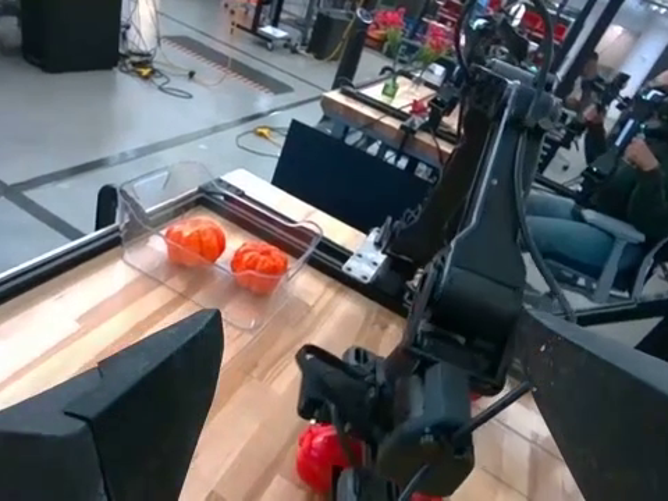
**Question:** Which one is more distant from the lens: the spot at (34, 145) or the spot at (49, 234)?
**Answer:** The spot at (34, 145).

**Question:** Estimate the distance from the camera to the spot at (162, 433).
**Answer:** Roughly 0.08 meters.

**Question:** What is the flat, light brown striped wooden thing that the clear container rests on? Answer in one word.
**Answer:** Table

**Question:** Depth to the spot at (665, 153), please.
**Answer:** Roughly 1.78 meters.

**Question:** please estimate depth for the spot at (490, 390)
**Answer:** Roughly 0.33 meters.

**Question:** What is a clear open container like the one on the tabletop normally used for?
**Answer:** It is normally used for holding and storing small items.

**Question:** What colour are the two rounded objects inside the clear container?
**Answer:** They are orange.

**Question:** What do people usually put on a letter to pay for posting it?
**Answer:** A postage stamp

